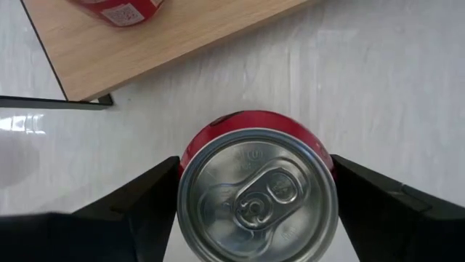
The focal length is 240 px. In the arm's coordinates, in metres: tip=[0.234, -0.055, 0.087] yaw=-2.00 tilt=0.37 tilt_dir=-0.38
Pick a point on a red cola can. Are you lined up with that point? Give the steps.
Red cola can: pixel (257, 197)
Spot straight below the gripper: (253, 170)
Gap right in the image ≈ 0.000 m
Gap up in the image ≈ -0.005 m
Image right, in the arm's axes = (cos(yaw), sin(yaw)) = (cos(-2.00), sin(-2.00)) = (-0.416, -0.909)
Image up, in the arm's axes = (-sin(yaw), cos(yaw)) = (0.909, -0.416)
Move = gap right × image right + gap up × image up = 0.000 × (-0.416, -0.909) + (-0.005) × (0.909, -0.416) = (-0.005, 0.002) m
Goal = tip + move = (0.234, -0.055) + (-0.005, 0.002) = (0.229, -0.053) m
Length of the move = √((-0.005)² + 0.002²) = 0.005 m
Lined up (within 0.02 m)? 0.005 < 0.02, so yes
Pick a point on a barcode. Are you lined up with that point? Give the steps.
Barcode: pixel (123, 14)
Spot straight below the gripper: (253, 170)
Gap right in the image ≈ -0.067 m
Gap up in the image ≈ 0.080 m
Image right, in the arm's axes = (cos(yaw), sin(yaw)) = (cos(-2.00), sin(-2.00)) = (-0.416, -0.909)
Image up, in the arm's axes = (-sin(yaw), cos(yaw)) = (0.909, -0.416)
Move = gap right × image right + gap up × image up = -0.067 × (-0.416, -0.909) + 0.080 × (0.909, -0.416) = (0.101, 0.028) m
Goal = tip + move = (0.234, -0.055) + (0.101, 0.028) = (0.335, -0.027) m
Length of the move = √(0.101² + 0.028²) = 0.105 m
Lined up (within 0.02 m)? 0.105 ≥ 0.02, so no
